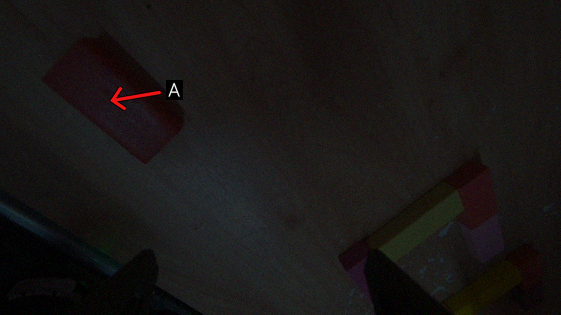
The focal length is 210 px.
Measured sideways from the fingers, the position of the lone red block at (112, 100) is 0.076 m to the left.
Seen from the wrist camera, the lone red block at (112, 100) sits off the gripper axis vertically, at 0.055 m up.
